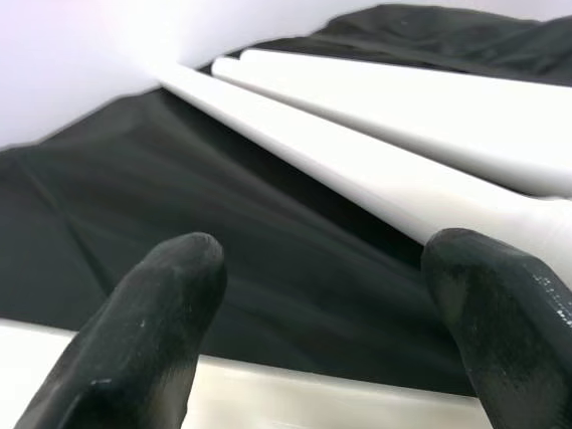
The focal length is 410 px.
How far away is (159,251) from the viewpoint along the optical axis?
83mm

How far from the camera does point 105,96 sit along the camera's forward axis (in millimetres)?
367

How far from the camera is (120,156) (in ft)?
0.899

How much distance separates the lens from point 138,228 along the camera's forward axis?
0.211m

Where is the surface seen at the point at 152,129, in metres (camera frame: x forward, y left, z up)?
(0.306, 0.100, 0.064)

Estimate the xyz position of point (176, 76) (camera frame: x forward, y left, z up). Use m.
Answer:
(0.352, 0.094, 0.118)

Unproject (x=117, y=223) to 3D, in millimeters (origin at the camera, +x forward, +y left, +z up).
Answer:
(217, 89, -5)

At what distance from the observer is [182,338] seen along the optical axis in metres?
0.067

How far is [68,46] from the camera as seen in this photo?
33.4 centimetres

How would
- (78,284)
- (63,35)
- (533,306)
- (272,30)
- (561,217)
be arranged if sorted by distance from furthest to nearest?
1. (272,30)
2. (63,35)
3. (78,284)
4. (561,217)
5. (533,306)

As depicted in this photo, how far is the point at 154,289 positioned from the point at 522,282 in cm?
6.0

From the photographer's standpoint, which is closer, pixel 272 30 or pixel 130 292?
pixel 130 292

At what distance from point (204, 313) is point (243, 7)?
395mm

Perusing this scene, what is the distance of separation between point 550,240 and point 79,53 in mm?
362

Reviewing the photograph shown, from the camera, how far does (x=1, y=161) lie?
29.1 cm

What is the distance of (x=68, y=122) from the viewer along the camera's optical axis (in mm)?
358

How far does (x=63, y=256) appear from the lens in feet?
0.658

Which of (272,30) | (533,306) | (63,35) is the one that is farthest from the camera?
(272,30)

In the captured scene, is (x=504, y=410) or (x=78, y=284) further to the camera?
(x=78, y=284)

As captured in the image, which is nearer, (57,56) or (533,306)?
(533,306)

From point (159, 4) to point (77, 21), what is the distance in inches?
2.74

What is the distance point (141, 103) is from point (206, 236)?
0.966ft

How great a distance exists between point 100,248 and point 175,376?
0.510ft
